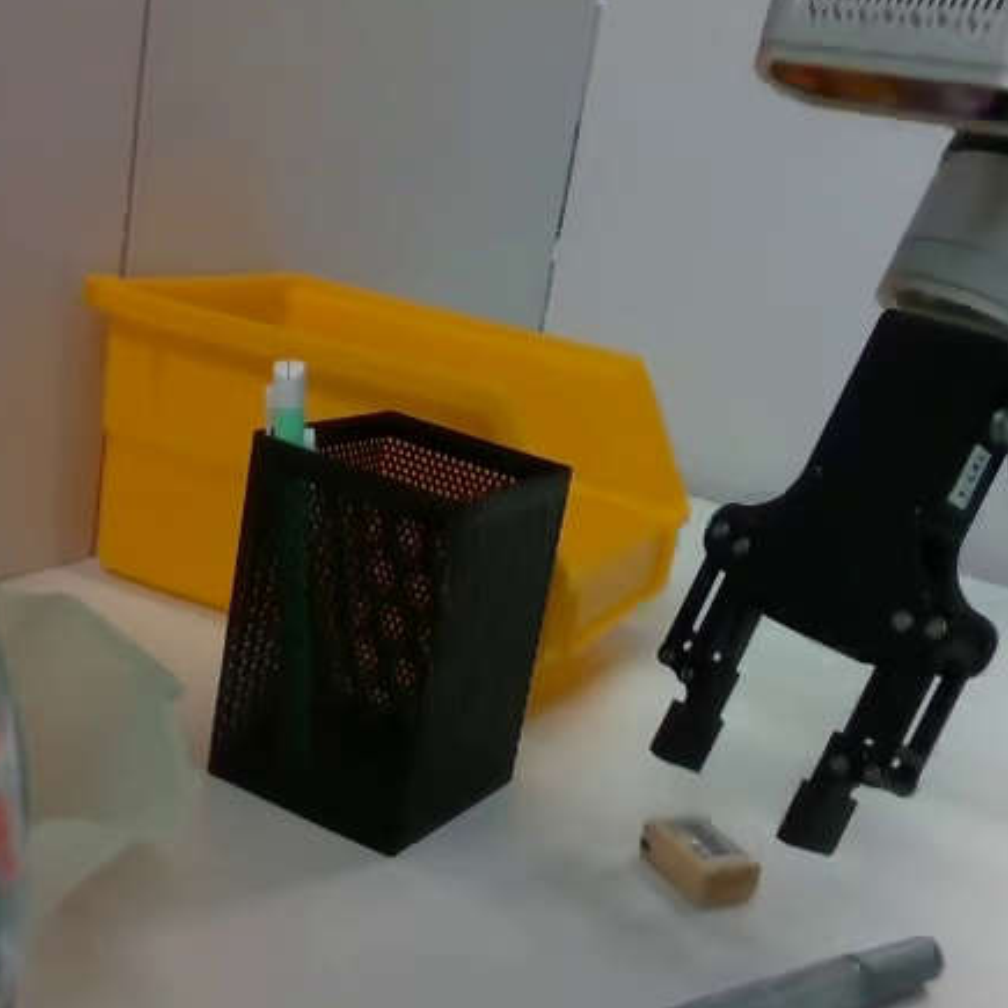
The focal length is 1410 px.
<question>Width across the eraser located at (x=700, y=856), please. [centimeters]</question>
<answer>around 2.2 centimeters</answer>
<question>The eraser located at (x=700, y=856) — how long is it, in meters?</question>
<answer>around 0.035 meters</answer>
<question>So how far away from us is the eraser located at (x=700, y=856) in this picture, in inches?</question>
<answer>around 16.2 inches</answer>
